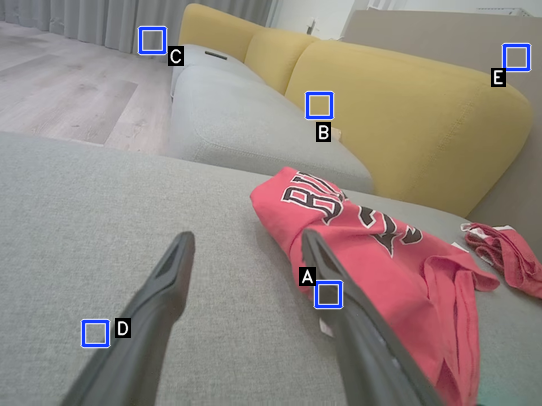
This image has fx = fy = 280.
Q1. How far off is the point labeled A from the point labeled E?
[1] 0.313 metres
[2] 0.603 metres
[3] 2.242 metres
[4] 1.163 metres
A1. [4]

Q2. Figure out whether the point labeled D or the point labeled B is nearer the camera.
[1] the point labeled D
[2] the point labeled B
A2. [1]

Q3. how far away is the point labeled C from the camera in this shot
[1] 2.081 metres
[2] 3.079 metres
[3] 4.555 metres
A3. [2]

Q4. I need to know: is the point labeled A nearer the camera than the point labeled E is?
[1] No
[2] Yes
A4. [2]

